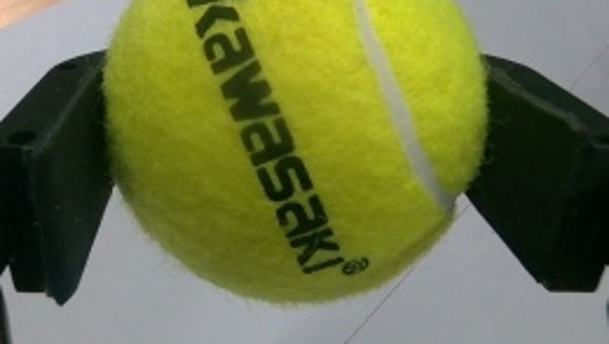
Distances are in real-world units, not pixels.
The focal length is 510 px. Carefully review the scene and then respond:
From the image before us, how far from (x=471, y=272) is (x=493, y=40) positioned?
20.3cm

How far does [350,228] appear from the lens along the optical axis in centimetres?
8.5

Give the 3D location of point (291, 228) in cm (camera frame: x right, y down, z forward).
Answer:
(-0.2, 0.9, 8.4)

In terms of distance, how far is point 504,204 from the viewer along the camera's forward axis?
0.328 feet

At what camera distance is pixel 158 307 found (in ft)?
0.799

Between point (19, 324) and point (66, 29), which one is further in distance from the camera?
point (66, 29)

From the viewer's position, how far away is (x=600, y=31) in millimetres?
433

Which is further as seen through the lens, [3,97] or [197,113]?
[3,97]

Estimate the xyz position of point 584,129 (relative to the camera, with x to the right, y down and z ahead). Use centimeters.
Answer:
(4.3, -0.7, 8.2)

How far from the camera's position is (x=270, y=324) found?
250mm

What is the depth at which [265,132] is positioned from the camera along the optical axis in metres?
0.077

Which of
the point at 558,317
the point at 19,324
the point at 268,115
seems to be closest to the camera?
the point at 268,115

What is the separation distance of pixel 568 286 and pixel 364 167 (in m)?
0.042

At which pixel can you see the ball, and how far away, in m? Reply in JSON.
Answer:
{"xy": [296, 111], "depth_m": 0.076}

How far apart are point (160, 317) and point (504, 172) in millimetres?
190

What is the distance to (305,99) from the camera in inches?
2.99

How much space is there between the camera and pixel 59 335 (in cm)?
22.8
